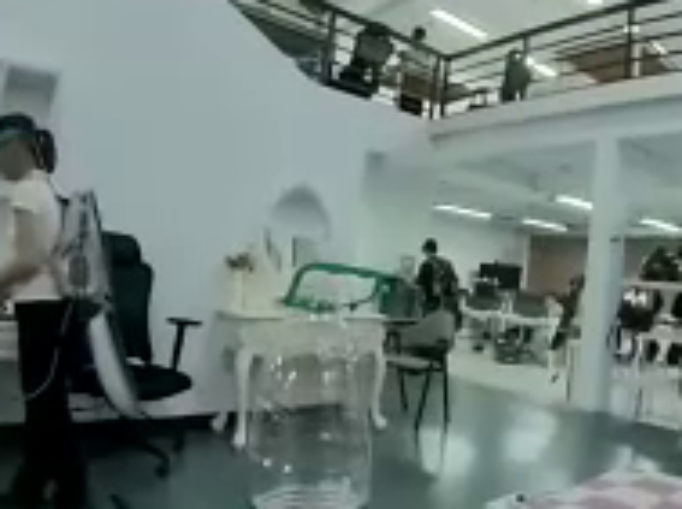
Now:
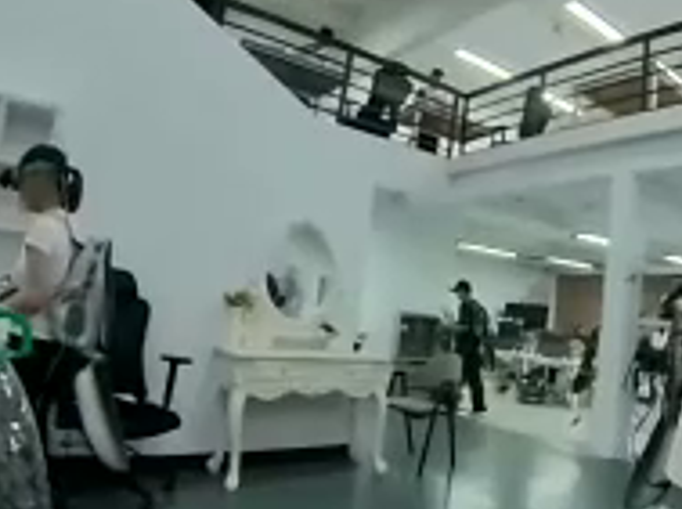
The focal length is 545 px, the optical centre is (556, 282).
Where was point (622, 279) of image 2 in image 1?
[606, 241]
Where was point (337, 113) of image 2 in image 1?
[320, 75]
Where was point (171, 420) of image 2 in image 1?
[182, 381]
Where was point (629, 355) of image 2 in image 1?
[611, 314]
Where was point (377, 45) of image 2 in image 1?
[355, 4]
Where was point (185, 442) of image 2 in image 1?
[196, 402]
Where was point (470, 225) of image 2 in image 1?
[445, 186]
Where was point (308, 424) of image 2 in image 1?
[311, 382]
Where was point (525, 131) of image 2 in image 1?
[505, 95]
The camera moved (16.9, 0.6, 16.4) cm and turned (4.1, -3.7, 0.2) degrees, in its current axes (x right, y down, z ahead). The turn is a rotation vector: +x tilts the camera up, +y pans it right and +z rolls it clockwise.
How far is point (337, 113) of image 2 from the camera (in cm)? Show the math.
Match in image 1: (320, 75)
Lens distortion: too large to triangulate
Estimated depth ≈ 529.4 cm
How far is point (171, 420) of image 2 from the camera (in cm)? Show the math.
Match in image 1: (182, 381)
Lens distortion: too large to triangulate
Estimated depth ≈ 228.9 cm
